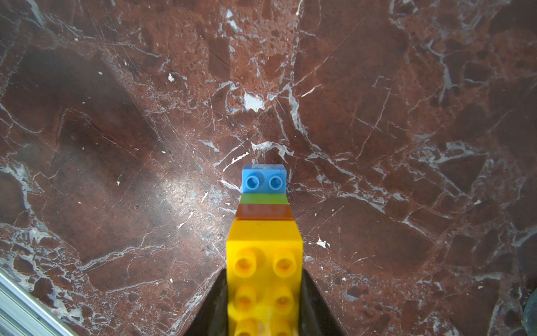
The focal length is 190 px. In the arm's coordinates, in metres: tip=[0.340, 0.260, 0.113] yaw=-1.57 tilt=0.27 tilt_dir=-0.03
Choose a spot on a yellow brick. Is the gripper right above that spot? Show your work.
Yellow brick: pixel (263, 245)
Spot straight below the gripper: (263, 277)
Error right in the picture ~ 0.000 m
Error up in the picture ~ 0.024 m
Picture right, in the arm's axes = (cos(yaw), sin(yaw)) = (cos(-1.57), sin(-1.57)) = (0.001, -1.000)
Picture up, in the arm's axes = (-sin(yaw), cos(yaw)) = (1.000, 0.001)
Move = error right * picture right + error up * picture up = 0.000 * (0.001, -1.000) + 0.024 * (1.000, 0.001) = (0.024, 0.000) m
Target = tip + move = (0.340, 0.260) + (0.024, 0.000) = (0.364, 0.260) m
Length of the move = sqrt(0.024**2 + 0.000**2) = 0.024 m
Lined up (within 0.02 m)? 0.024 >= 0.02, so no
